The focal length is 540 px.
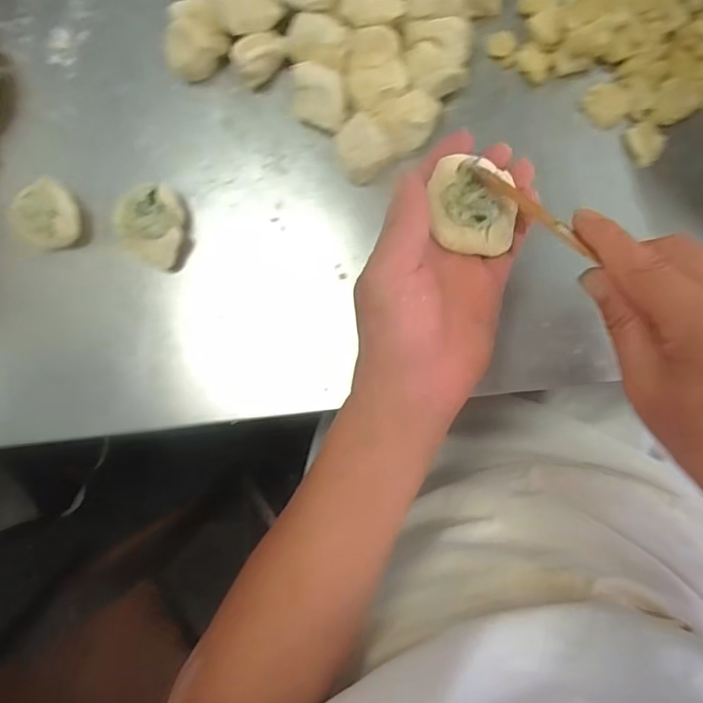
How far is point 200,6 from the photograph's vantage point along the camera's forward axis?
0.388 meters

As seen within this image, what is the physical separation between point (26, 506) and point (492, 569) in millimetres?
1054

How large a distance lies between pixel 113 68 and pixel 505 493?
469mm

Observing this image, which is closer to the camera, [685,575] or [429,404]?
[429,404]

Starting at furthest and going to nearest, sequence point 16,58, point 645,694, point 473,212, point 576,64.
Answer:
point 16,58 > point 576,64 > point 473,212 > point 645,694

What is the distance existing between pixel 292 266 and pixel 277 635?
0.261 meters

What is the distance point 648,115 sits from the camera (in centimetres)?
38.7

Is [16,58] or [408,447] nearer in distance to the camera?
[408,447]

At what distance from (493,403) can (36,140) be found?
459 mm

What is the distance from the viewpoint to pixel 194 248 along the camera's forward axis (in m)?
0.423

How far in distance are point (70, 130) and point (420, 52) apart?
11.06 inches

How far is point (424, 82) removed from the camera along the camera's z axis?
0.384 m

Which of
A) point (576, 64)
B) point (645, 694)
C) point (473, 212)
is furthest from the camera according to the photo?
point (576, 64)

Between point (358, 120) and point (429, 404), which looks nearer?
point (429, 404)

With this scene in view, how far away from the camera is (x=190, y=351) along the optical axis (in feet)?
1.406

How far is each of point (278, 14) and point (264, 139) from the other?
86 mm

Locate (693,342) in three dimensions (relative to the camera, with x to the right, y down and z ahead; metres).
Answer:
(0.155, -0.004, 0.243)

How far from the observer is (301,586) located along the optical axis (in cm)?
30.2

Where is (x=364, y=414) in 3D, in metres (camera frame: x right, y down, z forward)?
(0.007, 0.034, 0.288)

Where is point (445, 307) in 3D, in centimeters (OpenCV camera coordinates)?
(5.0, -2.3, 28.8)

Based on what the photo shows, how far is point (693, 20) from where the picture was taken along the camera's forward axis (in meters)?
0.363

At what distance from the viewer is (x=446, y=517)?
43.4 cm

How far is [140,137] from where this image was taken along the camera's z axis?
429 millimetres
